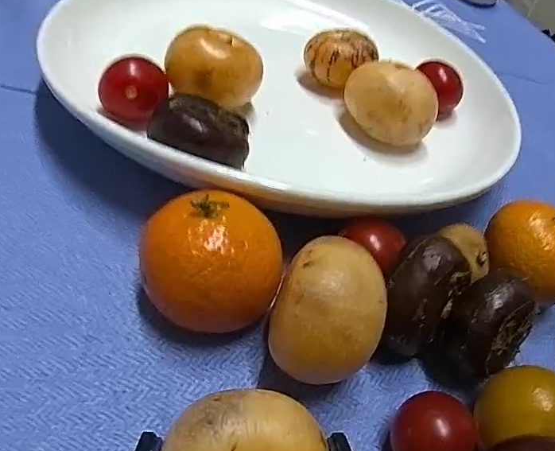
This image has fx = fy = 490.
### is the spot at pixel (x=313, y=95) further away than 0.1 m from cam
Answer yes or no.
yes

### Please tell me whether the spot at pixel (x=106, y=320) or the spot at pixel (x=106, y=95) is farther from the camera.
the spot at pixel (x=106, y=95)

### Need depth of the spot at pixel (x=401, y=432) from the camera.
approximately 0.132 m

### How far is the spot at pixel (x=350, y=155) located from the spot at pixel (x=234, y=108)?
approximately 0.061 m

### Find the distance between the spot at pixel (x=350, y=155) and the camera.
approximately 0.229 m

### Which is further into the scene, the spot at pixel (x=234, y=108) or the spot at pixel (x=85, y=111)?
the spot at pixel (x=234, y=108)

